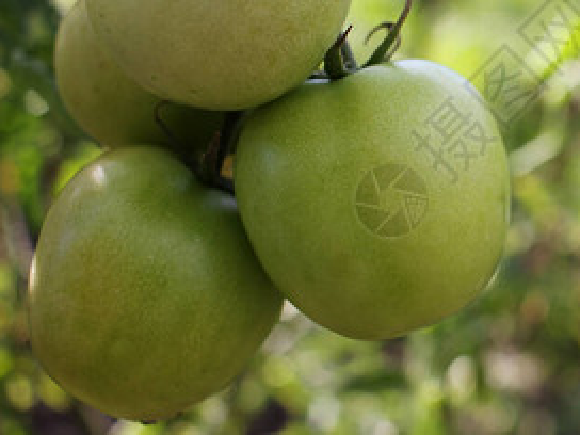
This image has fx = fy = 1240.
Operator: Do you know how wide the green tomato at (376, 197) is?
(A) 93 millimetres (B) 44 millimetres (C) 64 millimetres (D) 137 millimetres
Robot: (C) 64 millimetres
